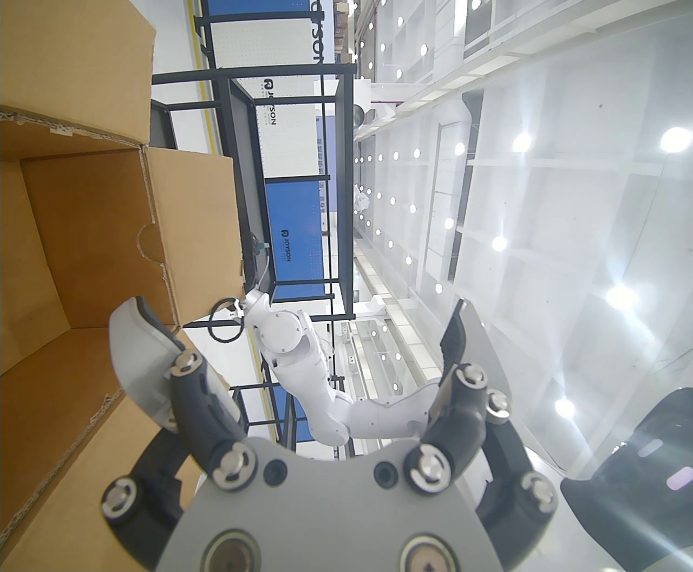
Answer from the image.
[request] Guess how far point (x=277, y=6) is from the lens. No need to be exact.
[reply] Maybe 2.1 meters.
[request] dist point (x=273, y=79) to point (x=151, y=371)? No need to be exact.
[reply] I'd say 3.1 meters.
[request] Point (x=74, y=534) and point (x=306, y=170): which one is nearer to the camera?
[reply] Point (x=74, y=534) sits closer.
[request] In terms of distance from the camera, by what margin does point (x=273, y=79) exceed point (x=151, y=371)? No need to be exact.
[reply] Roughly 2.3 meters.
